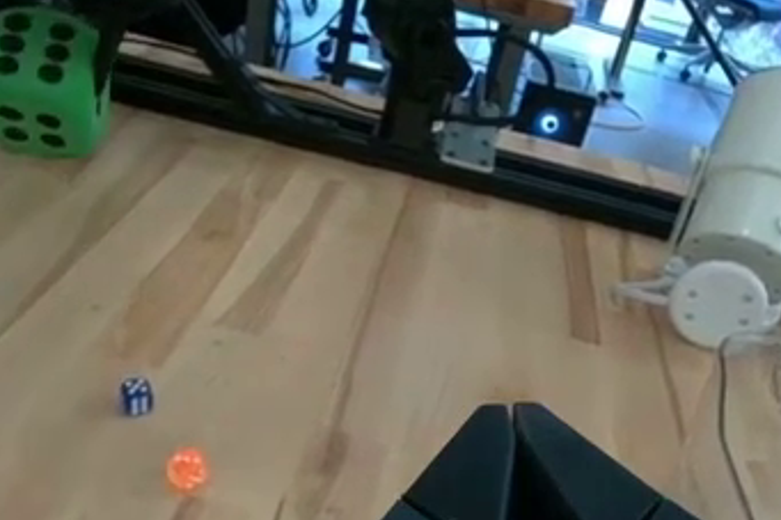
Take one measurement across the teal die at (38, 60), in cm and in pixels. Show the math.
Physical size ≈ 10.3 cm
Edges: (38, 8), (38, 154)
Size in the image = 154 - 8 = 146 px
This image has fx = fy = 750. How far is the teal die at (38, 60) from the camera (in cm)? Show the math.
Distance = focal length × physical size / size in the image = 750 × 10.3 / 146 = 52.9 cm
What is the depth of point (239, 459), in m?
0.371
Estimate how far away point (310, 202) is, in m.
0.608
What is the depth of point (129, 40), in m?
0.767
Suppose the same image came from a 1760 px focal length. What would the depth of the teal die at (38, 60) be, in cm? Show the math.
Distance = focal length × physical size / size in the image = 1760 × 10.3 / 146 = 124.2 cm
